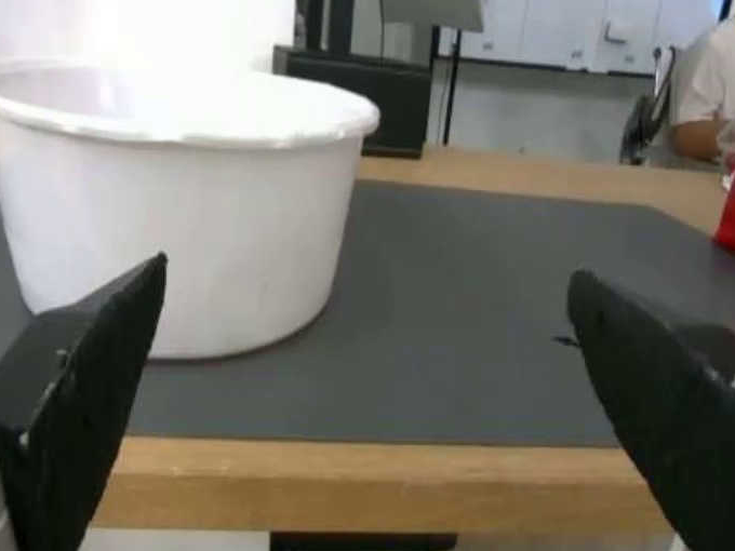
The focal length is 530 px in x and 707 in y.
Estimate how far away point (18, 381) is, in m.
0.085
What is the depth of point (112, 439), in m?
0.105
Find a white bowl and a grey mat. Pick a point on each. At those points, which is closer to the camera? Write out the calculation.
White bowl: pixel (175, 199), depth ≈ 23.1 cm
Grey mat: pixel (455, 307), depth ≈ 35.9 cm
Compare the depths: 23.1 < 35.9
Closer: white bowl
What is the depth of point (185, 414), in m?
0.246
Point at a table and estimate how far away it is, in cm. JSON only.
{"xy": [370, 484], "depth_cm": 23.3}
